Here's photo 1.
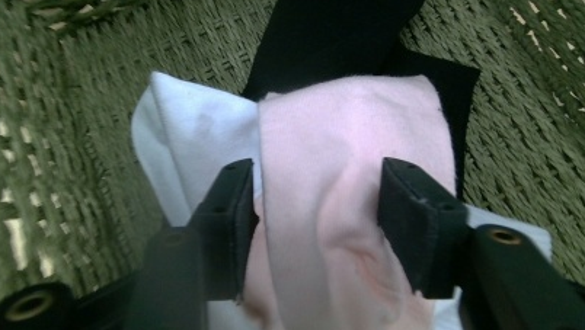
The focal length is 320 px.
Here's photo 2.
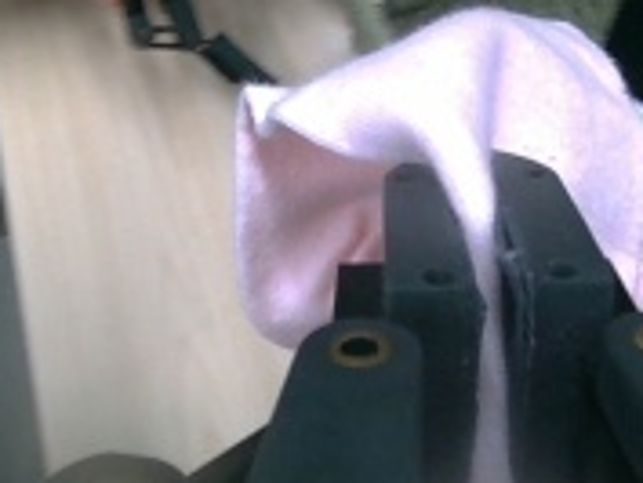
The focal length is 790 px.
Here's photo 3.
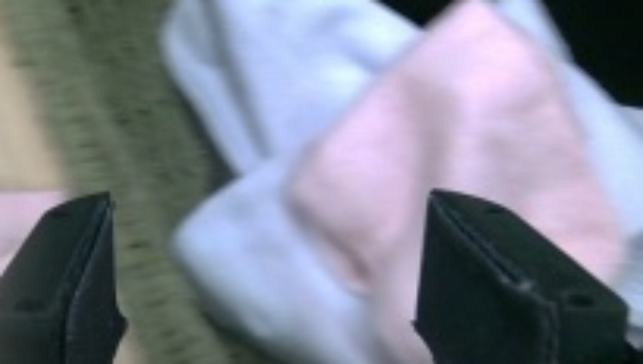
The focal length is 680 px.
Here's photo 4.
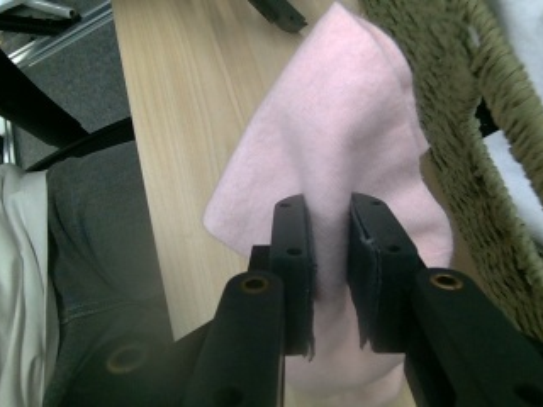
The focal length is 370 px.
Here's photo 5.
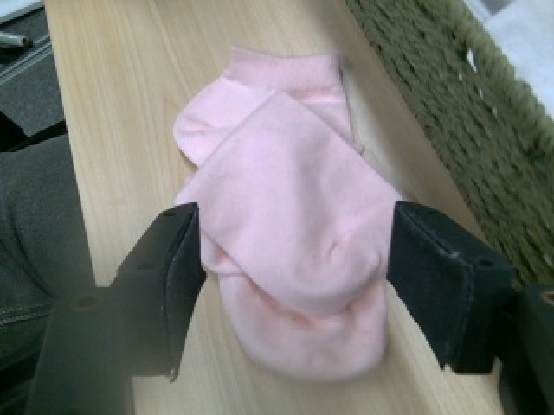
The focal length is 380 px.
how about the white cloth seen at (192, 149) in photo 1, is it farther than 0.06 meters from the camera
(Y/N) Y
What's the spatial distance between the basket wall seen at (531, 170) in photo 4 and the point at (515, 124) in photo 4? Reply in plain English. Straight-line distance, the basket wall seen at (531, 170) in photo 4 to the point at (515, 124) in photo 4: 0.014 meters.
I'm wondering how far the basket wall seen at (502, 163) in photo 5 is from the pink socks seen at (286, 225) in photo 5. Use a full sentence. The pink socks seen at (286, 225) in photo 5 and the basket wall seen at (502, 163) in photo 5 are 0.087 meters apart.
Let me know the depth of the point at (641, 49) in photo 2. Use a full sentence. The picture puts the point at (641, 49) in photo 2 at a depth of 0.342 meters.
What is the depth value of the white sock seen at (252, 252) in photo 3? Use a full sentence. The white sock seen at (252, 252) in photo 3 lies at roughly 0.210 meters from the camera.
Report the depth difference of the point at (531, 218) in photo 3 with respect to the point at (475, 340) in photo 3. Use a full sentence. The range offset of the point at (531, 218) in photo 3 beyond the point at (475, 340) in photo 3 is 0.104 meters.
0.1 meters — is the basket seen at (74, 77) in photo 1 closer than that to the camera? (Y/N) N
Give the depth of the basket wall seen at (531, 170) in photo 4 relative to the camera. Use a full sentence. In camera coordinates, the basket wall seen at (531, 170) in photo 4 has a depth of 0.101 meters.
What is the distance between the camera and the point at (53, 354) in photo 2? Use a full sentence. The point at (53, 354) in photo 2 appears at a camera distance of 0.377 meters.
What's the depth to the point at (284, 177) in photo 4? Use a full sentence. The distance between the camera and the point at (284, 177) in photo 4 comes out to 0.099 meters.
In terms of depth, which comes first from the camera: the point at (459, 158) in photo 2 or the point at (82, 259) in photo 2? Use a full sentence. Comparing the point at (459, 158) in photo 2 with the point at (82, 259) in photo 2, the nearer to the camera is the point at (459, 158) in photo 2.
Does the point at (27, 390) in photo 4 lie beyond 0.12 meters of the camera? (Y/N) Y
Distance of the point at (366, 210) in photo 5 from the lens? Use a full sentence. The point at (366, 210) in photo 5 appears at a camera distance of 0.181 meters.
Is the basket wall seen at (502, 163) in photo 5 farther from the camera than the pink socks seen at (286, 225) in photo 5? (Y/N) N
